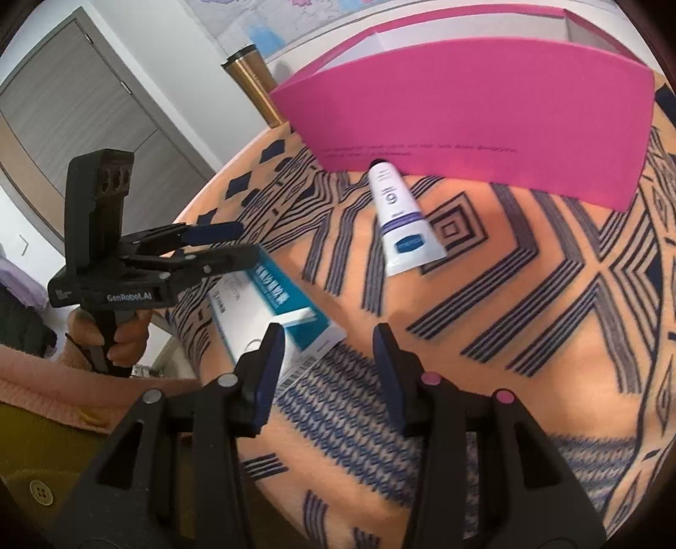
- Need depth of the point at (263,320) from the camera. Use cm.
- 15.8 centimeters
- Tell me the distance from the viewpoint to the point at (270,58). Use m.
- 0.491 meters
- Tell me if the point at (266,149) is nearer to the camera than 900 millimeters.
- yes
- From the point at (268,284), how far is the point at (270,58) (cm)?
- 62.8 centimeters
